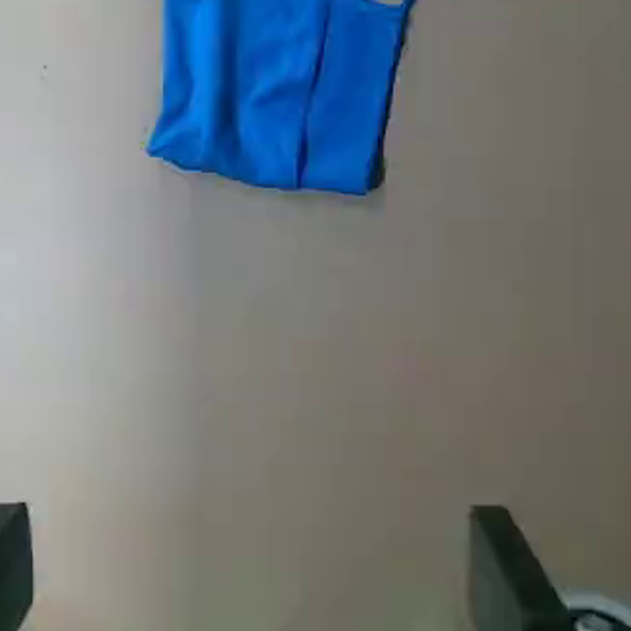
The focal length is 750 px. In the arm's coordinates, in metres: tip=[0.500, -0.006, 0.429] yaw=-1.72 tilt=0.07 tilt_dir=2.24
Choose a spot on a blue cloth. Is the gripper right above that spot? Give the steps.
Blue cloth: pixel (279, 66)
Where the gripper would land: (313, 231)
Error right in the image ~ -0.024 m
Error up in the image ~ 0.125 m
Image right, in the arm's axes = (cos(yaw), sin(yaw)) = (cos(-1.72), sin(-1.72)) = (-0.149, -0.989)
Image up, in the arm's axes = (-sin(yaw), cos(yaw)) = (0.989, -0.149)
Move = error right * image right + error up * image up = -0.024 * (-0.149, -0.989) + 0.125 * (0.989, -0.149) = (0.127, 0.005) m
Target = tip + move = (0.500, -0.006) + (0.127, 0.005) = (0.627, -0.001) m
Distance to move = sqrt(0.127**2 + 0.005**2) = 0.127 m
Lined up (within 0.02 m)? 0.127 >= 0.02, so no
